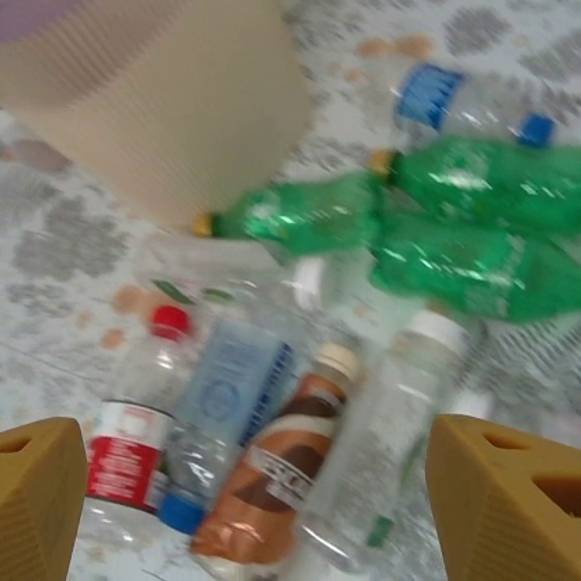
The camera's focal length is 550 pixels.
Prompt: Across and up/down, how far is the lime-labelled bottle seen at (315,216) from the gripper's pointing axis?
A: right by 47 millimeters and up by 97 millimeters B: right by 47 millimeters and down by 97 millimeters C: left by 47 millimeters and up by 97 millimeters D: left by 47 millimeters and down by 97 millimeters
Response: B: right by 47 millimeters and down by 97 millimeters

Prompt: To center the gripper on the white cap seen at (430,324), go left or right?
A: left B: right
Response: B: right

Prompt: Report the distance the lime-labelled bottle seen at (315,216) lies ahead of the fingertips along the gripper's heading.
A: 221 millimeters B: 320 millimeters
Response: B: 320 millimeters

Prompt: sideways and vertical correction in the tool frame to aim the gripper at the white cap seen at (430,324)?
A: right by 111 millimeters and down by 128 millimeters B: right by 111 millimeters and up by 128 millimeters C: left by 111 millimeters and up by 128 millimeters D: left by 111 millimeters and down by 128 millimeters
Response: A: right by 111 millimeters and down by 128 millimeters

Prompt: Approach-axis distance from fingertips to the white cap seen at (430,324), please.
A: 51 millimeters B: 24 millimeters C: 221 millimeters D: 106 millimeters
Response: C: 221 millimeters

